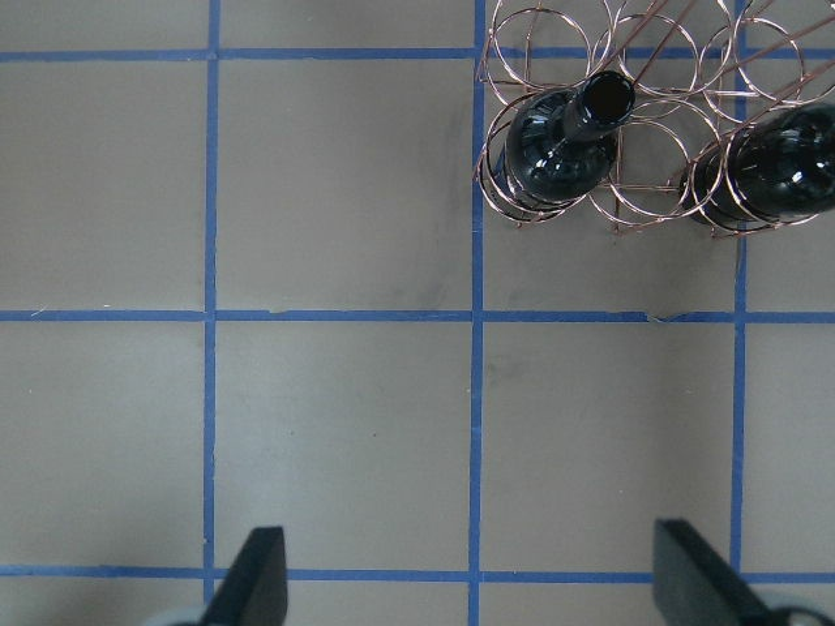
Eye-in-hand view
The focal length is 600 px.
left or right the bottle at [561, 144]: Right
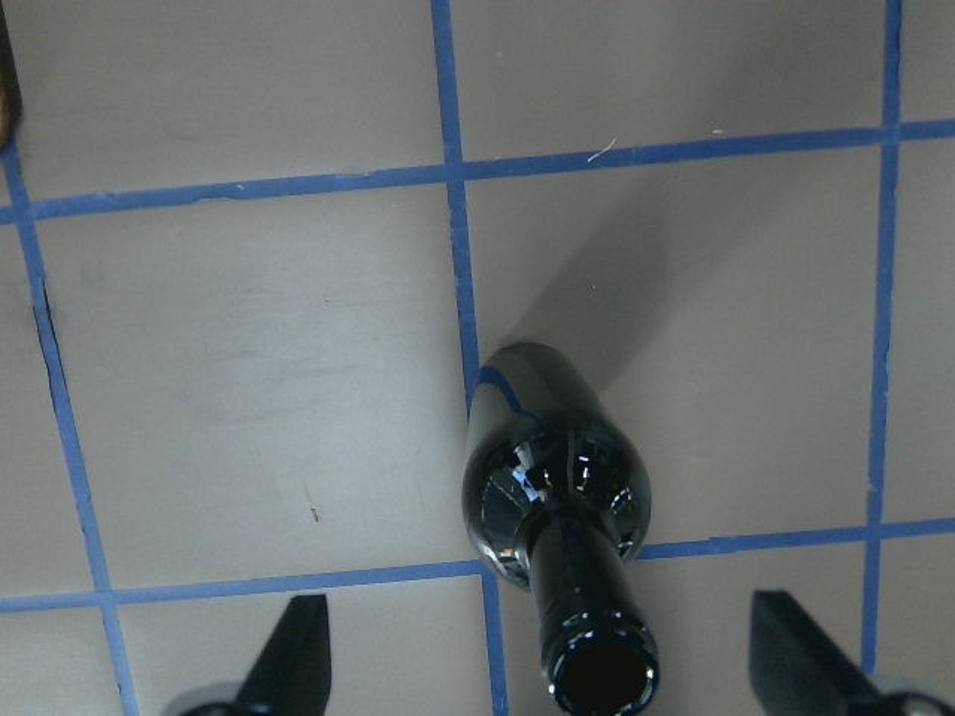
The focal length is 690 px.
left or right the bottle at [555, 495]: Right
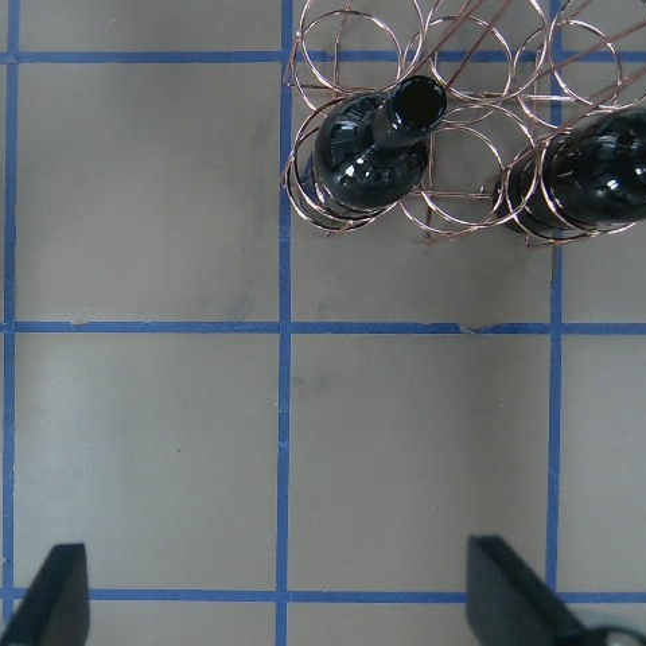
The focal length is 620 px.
left or right the bottle at [598, 167]: Right
